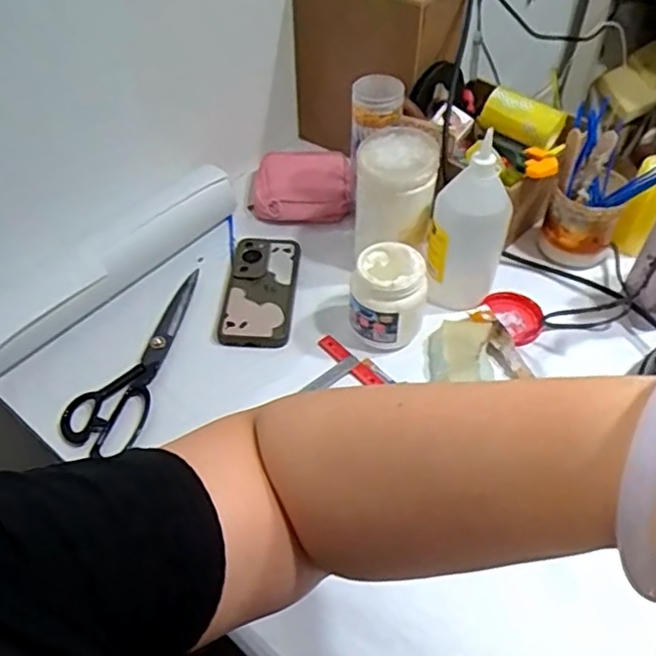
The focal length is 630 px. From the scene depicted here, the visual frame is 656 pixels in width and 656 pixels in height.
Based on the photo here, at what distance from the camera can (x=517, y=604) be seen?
1.605 ft

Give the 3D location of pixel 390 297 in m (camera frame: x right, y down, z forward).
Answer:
(0.061, -0.030, 0.612)

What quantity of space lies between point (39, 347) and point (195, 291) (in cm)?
18.0

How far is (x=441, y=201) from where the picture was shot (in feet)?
2.15

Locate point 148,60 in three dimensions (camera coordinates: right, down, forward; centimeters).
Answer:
(-20.9, -31.1, 73.2)

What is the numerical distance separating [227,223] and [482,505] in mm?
638

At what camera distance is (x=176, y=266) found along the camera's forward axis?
771 millimetres

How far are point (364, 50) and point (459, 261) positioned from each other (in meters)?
0.35

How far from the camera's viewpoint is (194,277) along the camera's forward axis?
0.75 m

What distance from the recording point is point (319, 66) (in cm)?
85.7

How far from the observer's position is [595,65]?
5.426 feet

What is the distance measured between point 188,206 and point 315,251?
16.5 centimetres

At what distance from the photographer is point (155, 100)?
2.612ft

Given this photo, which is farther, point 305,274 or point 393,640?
point 305,274

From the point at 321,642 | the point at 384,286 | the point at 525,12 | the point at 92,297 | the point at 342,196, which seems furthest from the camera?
the point at 525,12

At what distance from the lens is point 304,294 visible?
0.73 metres

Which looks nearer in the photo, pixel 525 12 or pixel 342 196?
pixel 342 196

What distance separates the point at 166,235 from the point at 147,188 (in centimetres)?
6.0

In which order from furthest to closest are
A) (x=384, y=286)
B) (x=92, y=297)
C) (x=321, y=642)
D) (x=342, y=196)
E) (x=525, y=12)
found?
(x=525, y=12) → (x=342, y=196) → (x=92, y=297) → (x=384, y=286) → (x=321, y=642)

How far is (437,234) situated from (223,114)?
424 mm

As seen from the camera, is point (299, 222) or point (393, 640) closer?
point (393, 640)

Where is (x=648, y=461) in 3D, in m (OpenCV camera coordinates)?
(0.097, 0.041, 0.192)

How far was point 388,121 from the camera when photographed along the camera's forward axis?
0.69m
